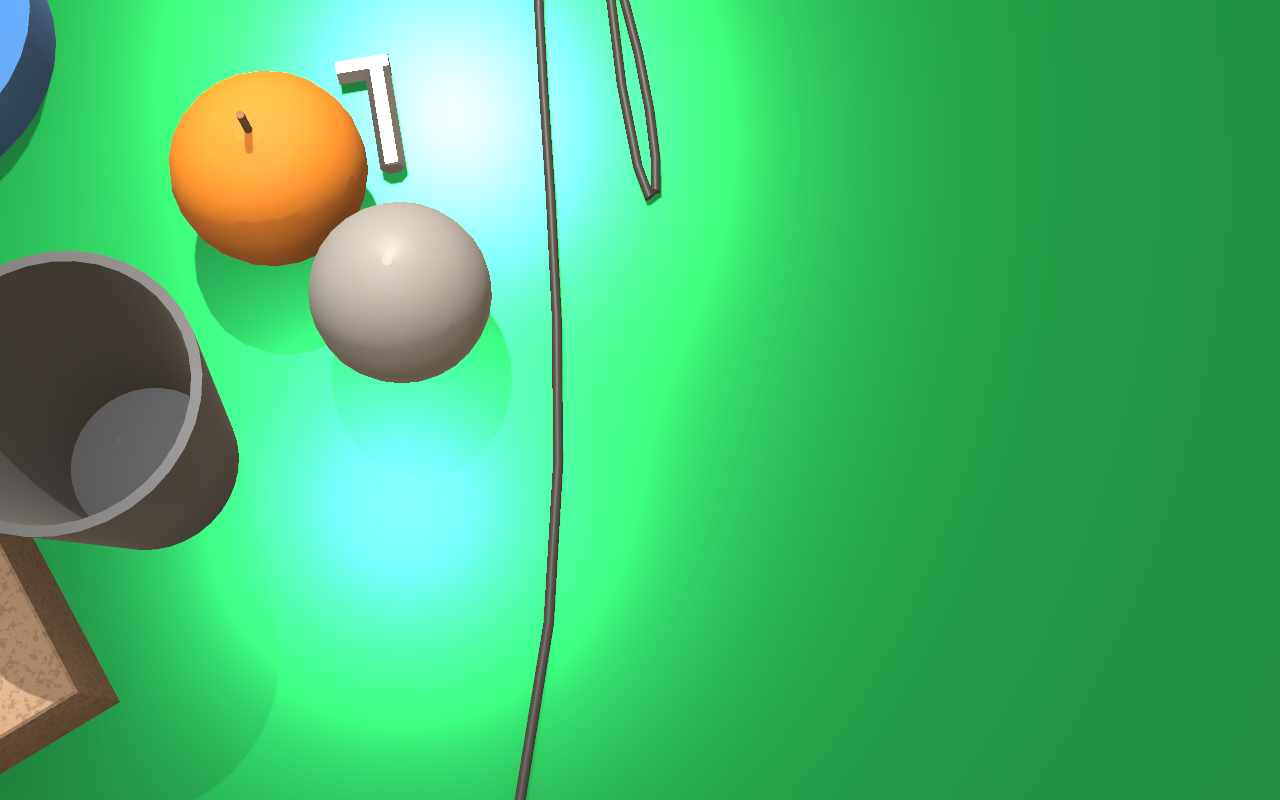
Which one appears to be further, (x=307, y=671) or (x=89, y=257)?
(x=307, y=671)

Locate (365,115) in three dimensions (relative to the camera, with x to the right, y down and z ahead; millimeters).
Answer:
(-95, -98, 515)

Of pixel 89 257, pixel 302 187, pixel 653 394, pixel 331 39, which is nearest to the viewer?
pixel 89 257

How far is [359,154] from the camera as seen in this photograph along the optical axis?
47.2 cm

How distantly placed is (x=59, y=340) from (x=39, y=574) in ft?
0.241

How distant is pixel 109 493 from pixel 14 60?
0.148 m

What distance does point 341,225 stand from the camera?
45.6cm

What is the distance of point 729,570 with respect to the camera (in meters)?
0.474

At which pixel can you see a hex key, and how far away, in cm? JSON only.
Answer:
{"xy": [379, 106], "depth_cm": 50.8}

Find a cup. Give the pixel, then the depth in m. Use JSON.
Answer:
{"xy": [105, 408], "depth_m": 0.482}

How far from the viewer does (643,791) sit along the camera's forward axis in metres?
0.455

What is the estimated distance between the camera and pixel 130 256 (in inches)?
19.70

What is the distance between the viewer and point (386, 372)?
1.494ft

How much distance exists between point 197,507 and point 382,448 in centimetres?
6.4

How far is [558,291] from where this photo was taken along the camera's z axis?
0.495 metres

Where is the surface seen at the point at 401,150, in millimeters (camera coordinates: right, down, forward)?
(-81, -85, 506)

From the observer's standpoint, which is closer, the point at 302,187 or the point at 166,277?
the point at 302,187

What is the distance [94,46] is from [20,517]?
19.1cm

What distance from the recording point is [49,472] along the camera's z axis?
46.2 cm
